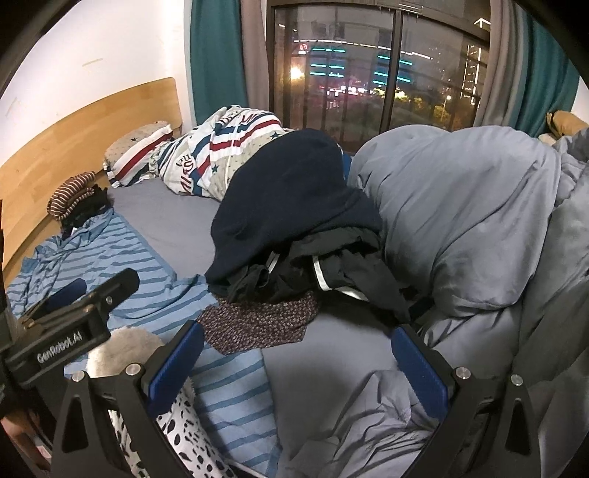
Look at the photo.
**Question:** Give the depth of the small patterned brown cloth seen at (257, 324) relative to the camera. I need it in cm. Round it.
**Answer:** 36

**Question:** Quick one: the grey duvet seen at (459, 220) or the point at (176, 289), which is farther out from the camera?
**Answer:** point at (176, 289)

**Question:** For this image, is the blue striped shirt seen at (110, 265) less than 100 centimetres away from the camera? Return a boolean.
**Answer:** True

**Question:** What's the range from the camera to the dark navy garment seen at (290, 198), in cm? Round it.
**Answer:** 27

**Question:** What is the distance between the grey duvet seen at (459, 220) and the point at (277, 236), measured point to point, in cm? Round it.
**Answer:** 22

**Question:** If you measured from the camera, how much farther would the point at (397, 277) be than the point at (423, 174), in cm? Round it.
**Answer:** 10

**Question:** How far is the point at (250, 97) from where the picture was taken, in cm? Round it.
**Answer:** 95

